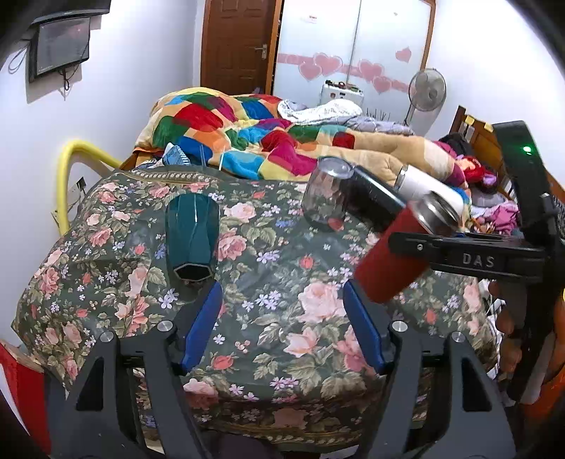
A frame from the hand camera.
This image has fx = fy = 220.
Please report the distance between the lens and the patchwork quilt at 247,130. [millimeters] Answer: 785mm.
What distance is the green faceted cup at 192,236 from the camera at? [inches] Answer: 8.5in.
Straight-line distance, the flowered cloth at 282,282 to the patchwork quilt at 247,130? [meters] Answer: 0.708m.
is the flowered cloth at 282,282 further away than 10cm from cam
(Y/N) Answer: Y.
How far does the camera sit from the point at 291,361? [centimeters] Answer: 19.0cm.
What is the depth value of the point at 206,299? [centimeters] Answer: 9.2cm.
